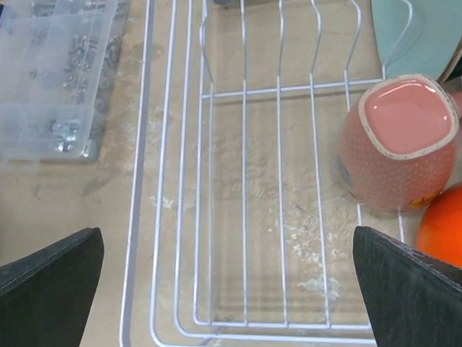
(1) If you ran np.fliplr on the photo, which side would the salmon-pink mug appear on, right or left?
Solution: left
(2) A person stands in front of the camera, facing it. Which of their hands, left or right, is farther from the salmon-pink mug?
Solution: right
